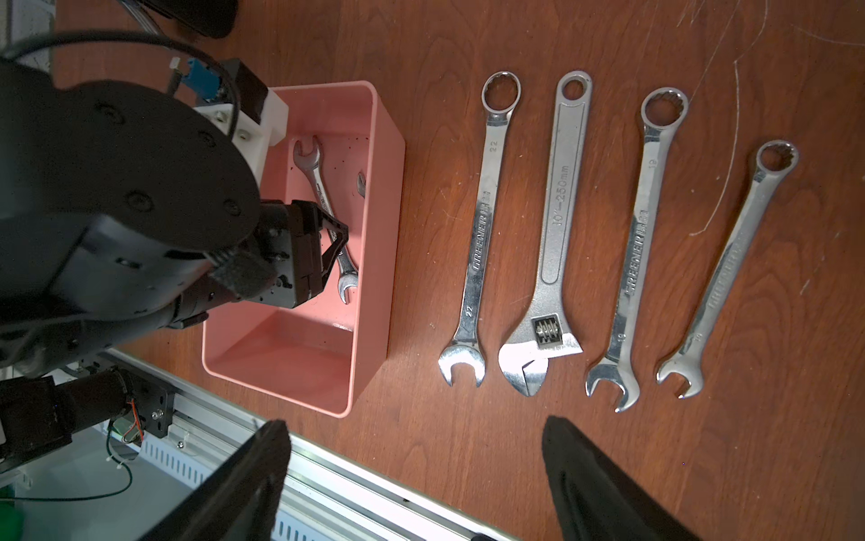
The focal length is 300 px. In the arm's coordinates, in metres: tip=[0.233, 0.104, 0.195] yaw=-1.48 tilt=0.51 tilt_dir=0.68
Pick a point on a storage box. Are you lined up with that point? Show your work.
Storage box: pixel (307, 354)
Going straight down, the gripper lands at: (486, 318)
Offset right in the image ≈ -0.185 m
Offset up in the image ≈ -0.045 m
Image right, in the arm's axes = (cos(yaw), sin(yaw)) = (cos(-1.48), sin(-1.48)) = (0.091, -0.996)
Image up, in the arm's axes = (-sin(yaw), cos(yaw)) = (0.996, 0.091)
Move = offset right × image right + offset up × image up = -0.185 × (0.091, -0.996) + (-0.045) × (0.996, 0.091) = (-0.062, 0.180) m
Goal = tip + move = (0.233, 0.104) + (-0.062, 0.180) = (0.171, 0.284) m
Distance to move = √((-0.062)² + 0.180²) = 0.190 m
Lined up (within 0.02 m)? 0.190 ≥ 0.02, so no
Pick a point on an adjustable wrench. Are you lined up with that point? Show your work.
Adjustable wrench: pixel (542, 339)
Going straight down, the gripper lands at: (486, 318)
Offset right in the image ≈ 0.047 m
Offset up in the image ≈ -0.011 m
Image right, in the arm's axes = (cos(yaw), sin(yaw)) = (cos(-1.48), sin(-1.48)) = (0.091, -0.996)
Image up, in the arm's axes = (-sin(yaw), cos(yaw)) = (0.996, 0.091)
Move = offset right × image right + offset up × image up = 0.047 × (0.091, -0.996) + (-0.011) × (0.996, 0.091) = (-0.007, -0.048) m
Goal = tip + move = (0.233, 0.104) + (-0.007, -0.048) = (0.226, 0.056) m
Distance to move = √((-0.007)² + (-0.048)²) = 0.049 m
Lined up (within 0.02 m)? 0.049 ≥ 0.02, so no
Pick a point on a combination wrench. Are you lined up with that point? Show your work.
Combination wrench: pixel (307, 162)
Going straight down, the gripper lands at: (486, 318)
Offset right in the image ≈ -0.186 m
Offset up in the image ≈ 0.143 m
Image right, in the arm's axes = (cos(yaw), sin(yaw)) = (cos(-1.48), sin(-1.48)) = (0.091, -0.996)
Image up, in the arm's axes = (-sin(yaw), cos(yaw)) = (0.996, 0.091)
Move = offset right × image right + offset up × image up = -0.186 × (0.091, -0.996) + 0.143 × (0.996, 0.091) = (0.126, 0.198) m
Goal = tip + move = (0.233, 0.104) + (0.126, 0.198) = (0.359, 0.302) m
Distance to move = √(0.126² + 0.198²) = 0.235 m
Lined up (within 0.02 m)? 0.235 ≥ 0.02, so no
